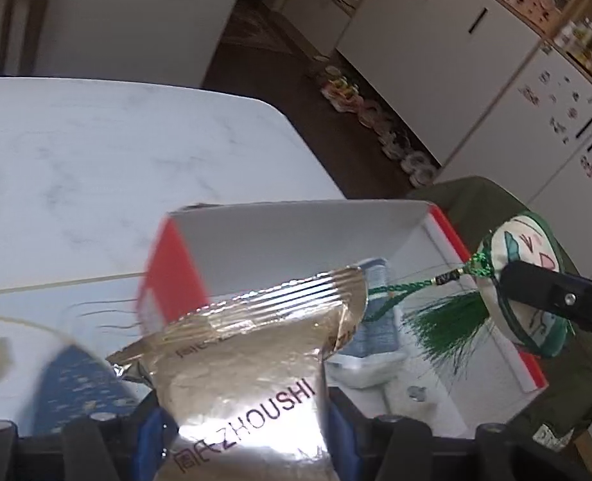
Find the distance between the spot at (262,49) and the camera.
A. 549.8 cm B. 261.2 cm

B. 261.2 cm

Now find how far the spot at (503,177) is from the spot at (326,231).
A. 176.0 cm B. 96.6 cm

A. 176.0 cm

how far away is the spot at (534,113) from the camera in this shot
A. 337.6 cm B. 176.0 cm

B. 176.0 cm

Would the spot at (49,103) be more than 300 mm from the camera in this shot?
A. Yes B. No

A. Yes

